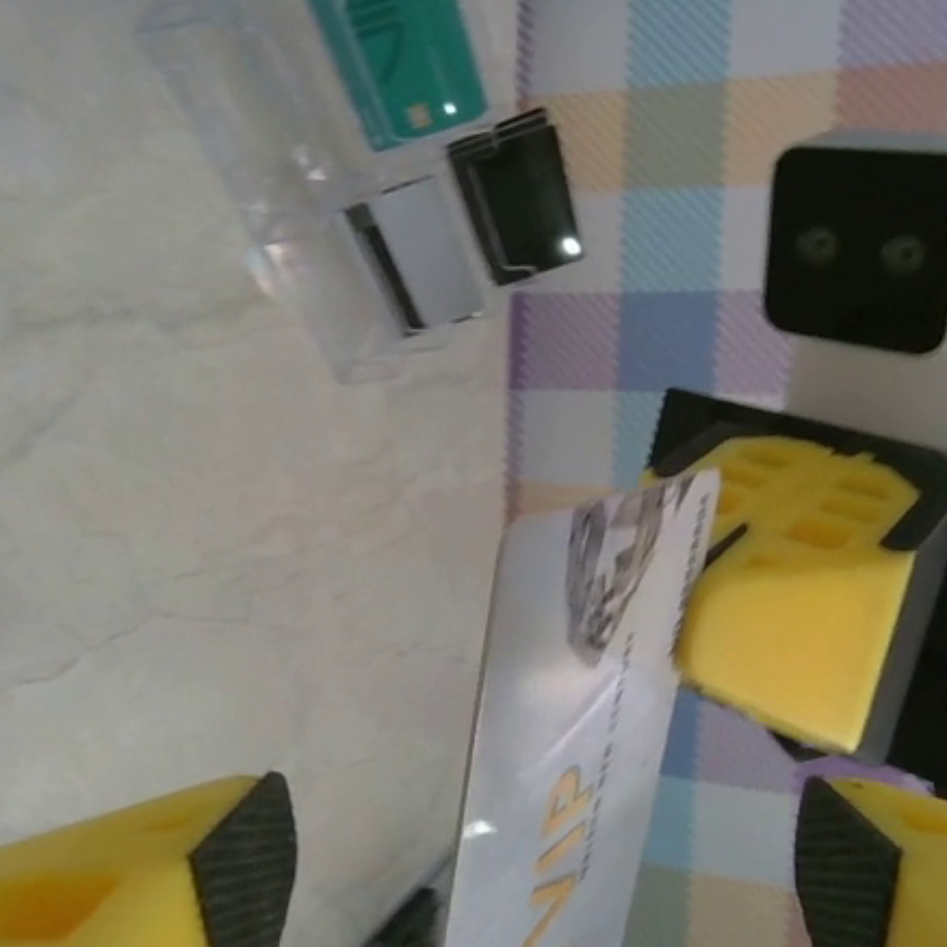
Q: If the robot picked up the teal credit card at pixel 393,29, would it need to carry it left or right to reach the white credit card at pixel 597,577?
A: right
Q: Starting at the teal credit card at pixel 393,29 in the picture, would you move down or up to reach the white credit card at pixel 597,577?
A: down
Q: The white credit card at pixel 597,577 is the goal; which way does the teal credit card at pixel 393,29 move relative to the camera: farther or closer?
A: closer
